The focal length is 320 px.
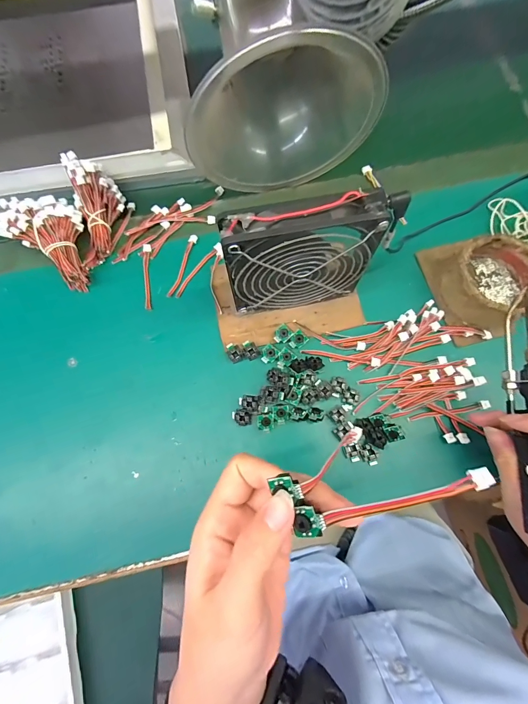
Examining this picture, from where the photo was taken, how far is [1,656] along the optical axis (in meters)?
0.48

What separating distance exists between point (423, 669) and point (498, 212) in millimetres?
420

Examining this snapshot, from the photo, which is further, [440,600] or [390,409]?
[440,600]

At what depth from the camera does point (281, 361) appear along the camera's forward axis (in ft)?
1.03

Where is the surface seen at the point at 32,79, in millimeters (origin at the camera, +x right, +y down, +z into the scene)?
(-308, -362, 432)

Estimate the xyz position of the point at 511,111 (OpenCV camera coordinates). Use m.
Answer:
(0.309, -0.300, 0.404)

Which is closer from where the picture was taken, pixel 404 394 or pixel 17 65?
pixel 404 394

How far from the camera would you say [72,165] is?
334 mm

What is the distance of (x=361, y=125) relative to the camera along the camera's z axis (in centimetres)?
30.7

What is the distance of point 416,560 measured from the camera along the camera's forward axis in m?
0.39

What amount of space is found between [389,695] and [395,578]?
0.665ft

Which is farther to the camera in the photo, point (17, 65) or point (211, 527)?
point (17, 65)

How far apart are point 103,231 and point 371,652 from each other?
1.419ft

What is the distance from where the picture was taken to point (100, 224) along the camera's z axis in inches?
13.50

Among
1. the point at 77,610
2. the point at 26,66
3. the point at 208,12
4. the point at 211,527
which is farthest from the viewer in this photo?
the point at 77,610

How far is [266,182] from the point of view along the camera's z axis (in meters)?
0.36

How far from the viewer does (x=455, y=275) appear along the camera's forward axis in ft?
1.01

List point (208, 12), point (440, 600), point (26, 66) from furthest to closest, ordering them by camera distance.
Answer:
point (26, 66) > point (440, 600) > point (208, 12)

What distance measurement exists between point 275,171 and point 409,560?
476 millimetres

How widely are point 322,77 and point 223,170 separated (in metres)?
0.12

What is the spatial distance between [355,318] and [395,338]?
44 millimetres

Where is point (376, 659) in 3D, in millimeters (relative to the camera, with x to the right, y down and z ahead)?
(77, 210, 223)

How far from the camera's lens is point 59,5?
47.1 cm
